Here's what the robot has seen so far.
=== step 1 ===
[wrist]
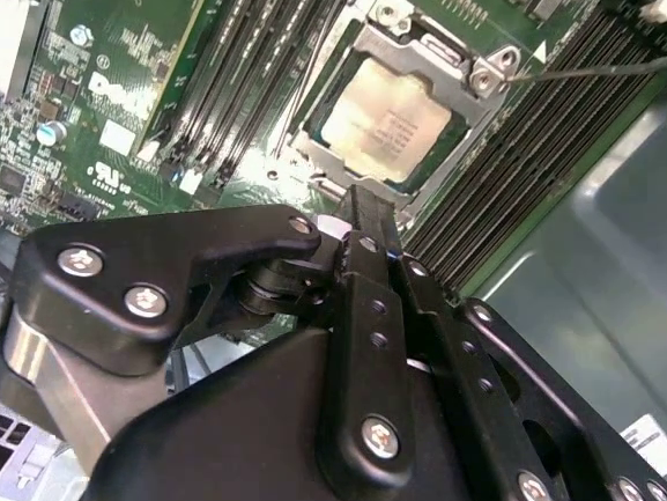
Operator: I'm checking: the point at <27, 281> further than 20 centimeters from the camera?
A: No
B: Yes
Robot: A
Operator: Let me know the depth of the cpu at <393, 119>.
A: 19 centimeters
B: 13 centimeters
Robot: A
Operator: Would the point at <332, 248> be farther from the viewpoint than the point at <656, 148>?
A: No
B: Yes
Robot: A
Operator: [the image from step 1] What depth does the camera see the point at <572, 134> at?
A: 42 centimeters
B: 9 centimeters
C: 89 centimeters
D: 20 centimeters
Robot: D
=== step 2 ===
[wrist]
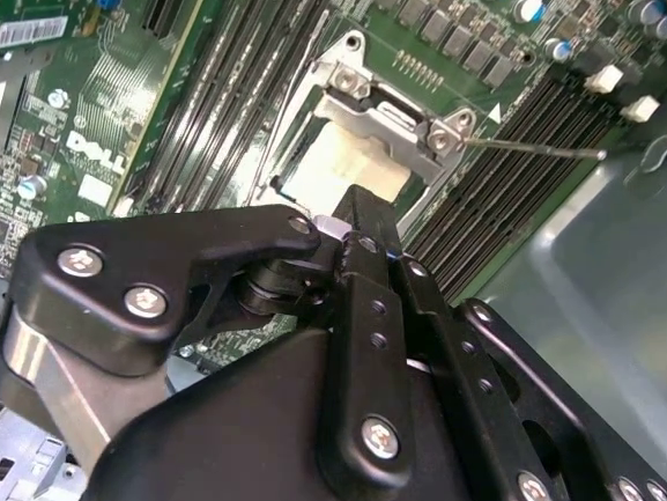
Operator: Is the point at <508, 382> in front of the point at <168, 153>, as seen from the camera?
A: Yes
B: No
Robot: A
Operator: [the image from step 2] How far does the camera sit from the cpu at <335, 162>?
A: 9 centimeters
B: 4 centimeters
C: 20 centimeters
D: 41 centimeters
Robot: C
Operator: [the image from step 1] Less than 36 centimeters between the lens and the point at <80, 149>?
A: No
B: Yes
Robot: B
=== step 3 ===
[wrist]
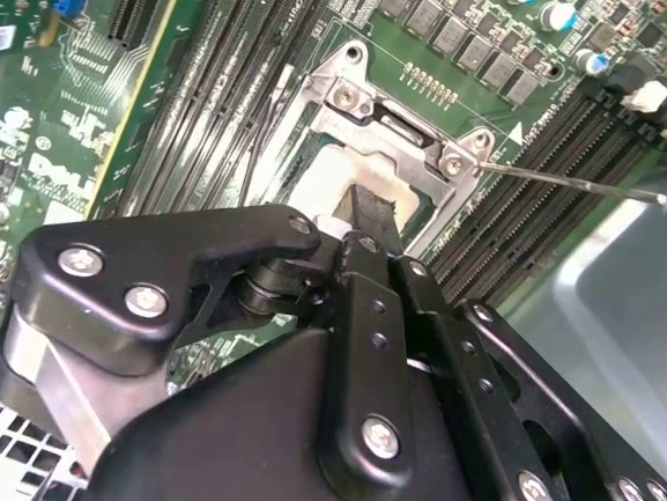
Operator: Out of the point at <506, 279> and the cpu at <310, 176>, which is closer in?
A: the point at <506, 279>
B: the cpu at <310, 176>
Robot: B
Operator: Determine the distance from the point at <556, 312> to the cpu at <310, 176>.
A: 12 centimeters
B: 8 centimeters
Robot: A
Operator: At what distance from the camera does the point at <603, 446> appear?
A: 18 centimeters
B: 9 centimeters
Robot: B
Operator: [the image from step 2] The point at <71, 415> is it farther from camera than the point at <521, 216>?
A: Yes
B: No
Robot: B
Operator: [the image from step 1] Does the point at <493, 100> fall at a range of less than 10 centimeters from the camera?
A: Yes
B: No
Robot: B
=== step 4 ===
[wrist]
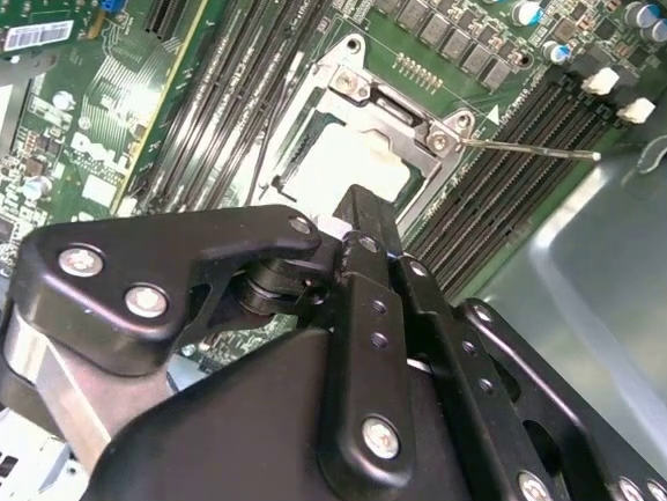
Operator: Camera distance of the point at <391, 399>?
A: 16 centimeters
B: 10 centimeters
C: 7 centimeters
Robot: C
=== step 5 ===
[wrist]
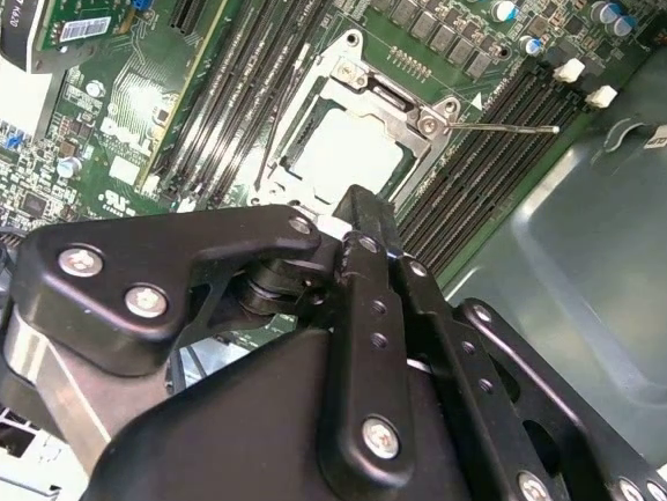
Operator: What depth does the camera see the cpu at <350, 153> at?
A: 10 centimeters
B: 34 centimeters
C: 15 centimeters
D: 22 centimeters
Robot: D
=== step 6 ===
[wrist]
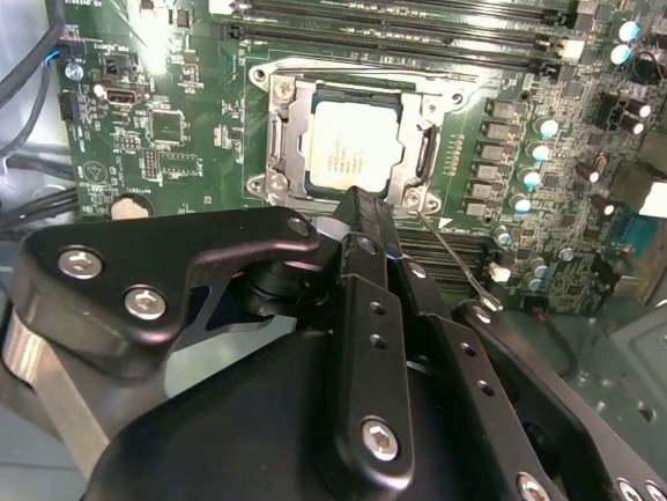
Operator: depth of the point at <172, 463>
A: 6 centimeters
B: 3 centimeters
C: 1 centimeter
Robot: A
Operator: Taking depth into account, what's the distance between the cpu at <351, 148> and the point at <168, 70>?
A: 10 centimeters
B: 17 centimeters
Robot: A
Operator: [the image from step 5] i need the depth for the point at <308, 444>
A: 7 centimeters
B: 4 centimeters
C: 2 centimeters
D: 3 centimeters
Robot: A
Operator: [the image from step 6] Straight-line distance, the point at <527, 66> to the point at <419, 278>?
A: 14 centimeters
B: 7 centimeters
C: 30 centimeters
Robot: A
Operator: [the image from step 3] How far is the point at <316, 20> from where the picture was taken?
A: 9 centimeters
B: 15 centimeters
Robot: B
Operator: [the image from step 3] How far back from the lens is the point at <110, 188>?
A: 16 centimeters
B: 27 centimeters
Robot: A
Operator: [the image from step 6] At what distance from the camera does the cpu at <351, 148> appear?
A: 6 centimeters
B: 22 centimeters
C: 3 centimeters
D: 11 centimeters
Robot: B
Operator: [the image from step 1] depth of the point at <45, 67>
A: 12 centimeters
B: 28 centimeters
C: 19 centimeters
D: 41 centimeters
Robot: C
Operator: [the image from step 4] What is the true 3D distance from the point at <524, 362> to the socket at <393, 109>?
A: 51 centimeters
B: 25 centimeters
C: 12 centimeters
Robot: C
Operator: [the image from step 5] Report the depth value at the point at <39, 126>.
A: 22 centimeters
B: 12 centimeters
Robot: A
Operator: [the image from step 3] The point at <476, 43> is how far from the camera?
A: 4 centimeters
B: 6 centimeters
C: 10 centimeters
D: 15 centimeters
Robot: D
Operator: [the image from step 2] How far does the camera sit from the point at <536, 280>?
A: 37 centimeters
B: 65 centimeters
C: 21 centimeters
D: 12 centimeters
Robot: C
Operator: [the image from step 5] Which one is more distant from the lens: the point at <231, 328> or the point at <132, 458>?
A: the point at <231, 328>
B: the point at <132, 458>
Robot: A
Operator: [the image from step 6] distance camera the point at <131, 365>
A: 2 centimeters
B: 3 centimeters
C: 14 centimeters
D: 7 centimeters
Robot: D
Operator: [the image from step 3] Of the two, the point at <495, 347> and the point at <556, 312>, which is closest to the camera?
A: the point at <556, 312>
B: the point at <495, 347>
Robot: B
